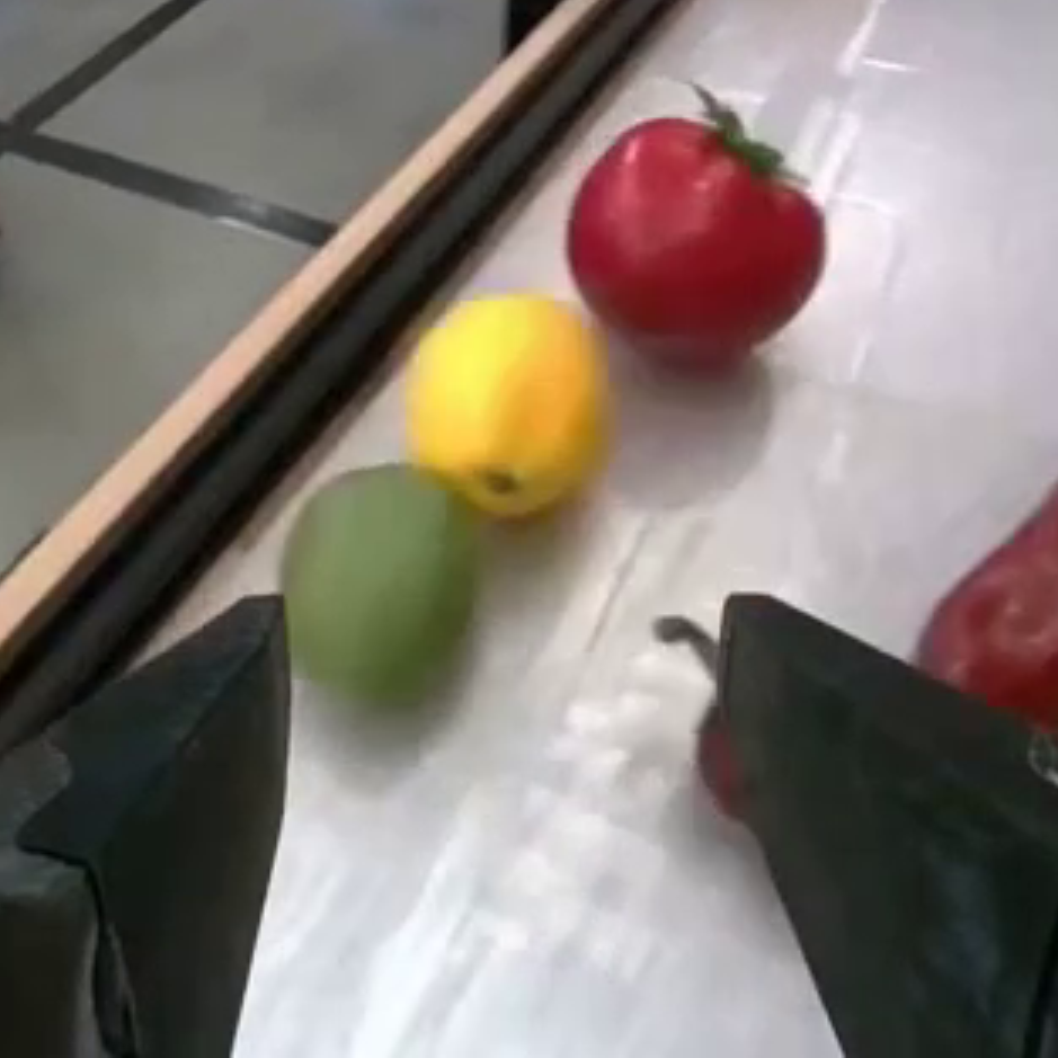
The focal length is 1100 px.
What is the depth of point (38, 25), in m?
2.243
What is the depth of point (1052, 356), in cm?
32.8
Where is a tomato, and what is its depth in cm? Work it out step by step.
Position in the image: (694, 234)
Opposite edges: (605, 148), (781, 325)
Size in pixels = sqrt((781 - 605)^2 + (325 - 148)^2) = 250 px
Actual size: about 6.7 cm
Distance = focal length * actual size / size in pixels = 1100 * 6.7 / 250 = 29.5 cm
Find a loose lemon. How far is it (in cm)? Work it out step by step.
Position in the image: (501, 403)
Opposite edges: (510, 295), (510, 518)
Size in pixels = 518 - 295 = 223 px
Actual size: about 5.5 cm
Distance = focal length * actual size / size in pixels = 1100 * 5.5 / 223 = 27.1 cm
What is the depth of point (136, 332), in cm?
160.5
